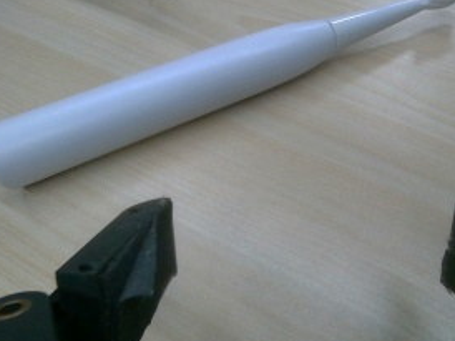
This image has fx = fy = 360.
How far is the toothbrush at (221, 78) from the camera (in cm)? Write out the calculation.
Real span: about 2.5 cm
Endpoints: (211, 47), (230, 103)
Apparent span = sqrt((230 - 211)^2 + (103 - 47)^2) = 59 px
Distance from the camera = focal length * real span / apparent span = 360 * 2.5 / 59 = 15.3 cm
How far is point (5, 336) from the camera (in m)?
0.06
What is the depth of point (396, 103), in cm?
16.7
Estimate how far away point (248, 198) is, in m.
0.14
